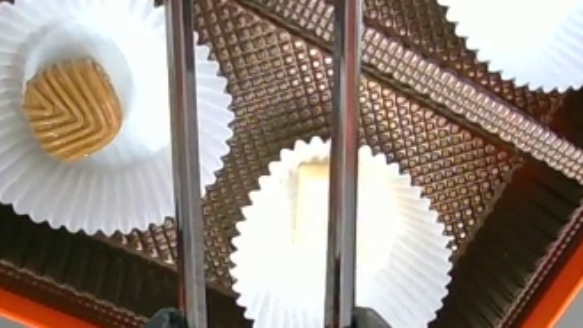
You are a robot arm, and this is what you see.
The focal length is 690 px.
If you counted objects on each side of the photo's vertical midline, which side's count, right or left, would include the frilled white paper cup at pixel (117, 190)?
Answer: left
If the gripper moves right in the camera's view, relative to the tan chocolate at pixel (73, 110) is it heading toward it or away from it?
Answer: away from it
